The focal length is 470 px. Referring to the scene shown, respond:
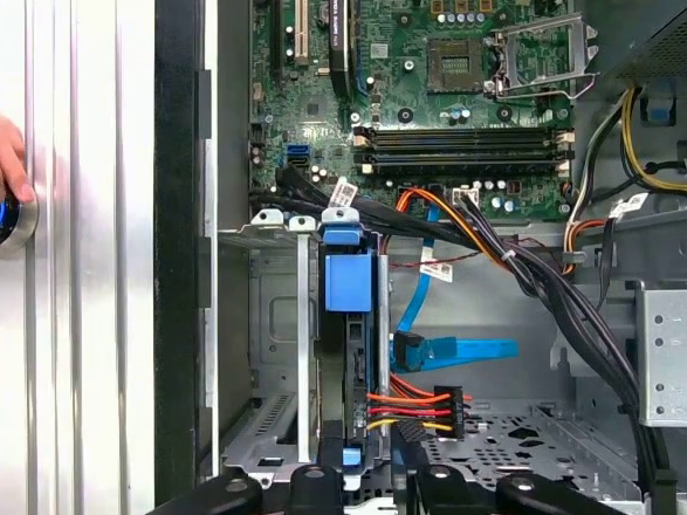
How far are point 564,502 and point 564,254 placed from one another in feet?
0.852

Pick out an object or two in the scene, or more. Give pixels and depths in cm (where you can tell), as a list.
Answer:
- disk (348, 287): 21.4 cm
- flat blue data cable (453, 352)

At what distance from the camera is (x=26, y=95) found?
388 mm

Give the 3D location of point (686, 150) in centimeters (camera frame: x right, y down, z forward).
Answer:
(26.3, -8.2, 35.5)

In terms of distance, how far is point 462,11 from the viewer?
1.160 feet

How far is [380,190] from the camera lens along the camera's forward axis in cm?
35.4

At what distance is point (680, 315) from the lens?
0.668ft

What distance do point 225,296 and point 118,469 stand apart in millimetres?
201

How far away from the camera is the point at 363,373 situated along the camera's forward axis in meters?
0.218

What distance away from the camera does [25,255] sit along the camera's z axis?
0.386 meters

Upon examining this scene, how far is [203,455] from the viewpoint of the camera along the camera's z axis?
0.204 m

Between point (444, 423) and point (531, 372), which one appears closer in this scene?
point (444, 423)

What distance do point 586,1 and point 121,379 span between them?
1.519 ft

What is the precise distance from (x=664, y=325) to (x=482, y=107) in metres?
0.212

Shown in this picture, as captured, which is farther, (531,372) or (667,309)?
(531,372)

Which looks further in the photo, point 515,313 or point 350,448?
point 515,313

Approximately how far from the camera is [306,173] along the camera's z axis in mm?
347

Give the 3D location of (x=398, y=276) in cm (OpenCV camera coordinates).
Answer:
(4.4, 1.5, 36.9)
